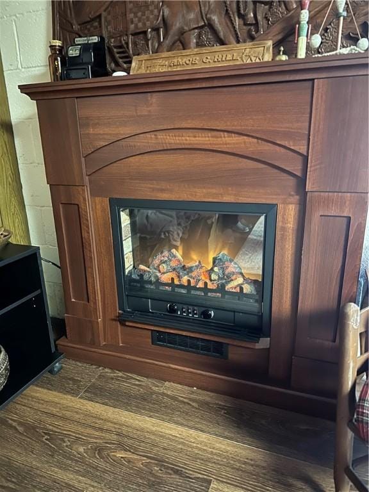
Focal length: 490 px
Relative to the camera, the electric fireplace at pixel [195, 265] sits at a depth of 6 feet.
The picture puts the arched wood trim at pixel [202, 143] at a depth of 5 feet.
The depth of the vintage black camera at pixel [86, 59] is 5 feet.
Going straight from the mantel shelf at pixel [204, 78] to the electric fireplace at pixel [195, 265] covers 2 feet.
The mantel shelf at pixel [204, 78] sits 5 feet from the camera.
Measured in 3D, the distance from the point at [314, 382] to the vintage black camera at pixel [86, 59] is 4 feet.
